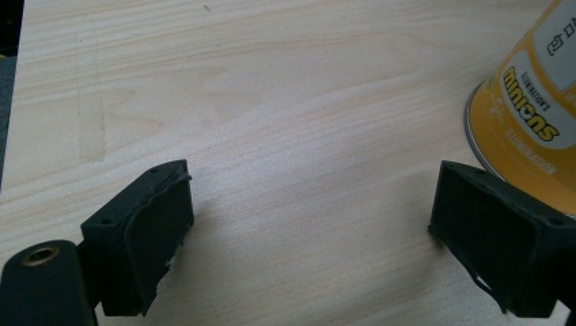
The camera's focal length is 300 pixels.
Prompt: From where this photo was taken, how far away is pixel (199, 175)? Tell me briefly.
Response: It's roughly 11.1 centimeters from the lens.

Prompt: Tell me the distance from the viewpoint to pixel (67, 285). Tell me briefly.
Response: Approximately 5.0 centimeters.

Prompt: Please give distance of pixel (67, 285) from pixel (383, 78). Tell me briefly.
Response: They're about 13.1 centimeters apart.

